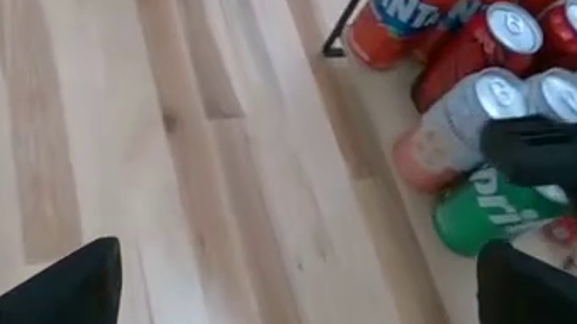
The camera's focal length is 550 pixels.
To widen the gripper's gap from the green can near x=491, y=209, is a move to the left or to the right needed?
Left
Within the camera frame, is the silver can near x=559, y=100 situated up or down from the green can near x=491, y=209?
Up
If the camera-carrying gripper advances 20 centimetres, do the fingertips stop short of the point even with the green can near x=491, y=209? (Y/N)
Y
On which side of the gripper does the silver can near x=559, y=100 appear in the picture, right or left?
Right
